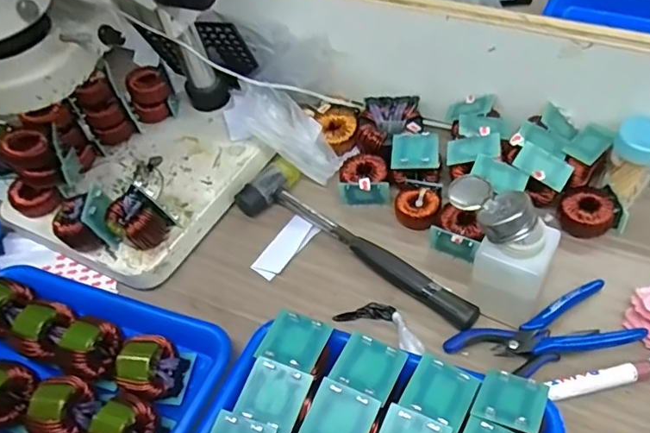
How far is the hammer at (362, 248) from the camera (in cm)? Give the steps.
Edge pixels: (249, 182), (461, 330)
Physical size across the view: about 24.5 cm
Apparent size = sqrt((461 - 249)^2 + (330 - 182)^2) = 259 px
Focal length: about 520 px
Distance from the camera = focal length * physical size / apparent size = 520 * 24.5 / 259 = 49.2 cm
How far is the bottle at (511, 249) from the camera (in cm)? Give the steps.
Edge pixels: (511, 190), (511, 323)
Physical size across the view: about 10.4 cm
Apparent size = 323 - 190 = 133 px
Distance from the camera = focal length * physical size / apparent size = 520 * 10.4 / 133 = 40.7 cm
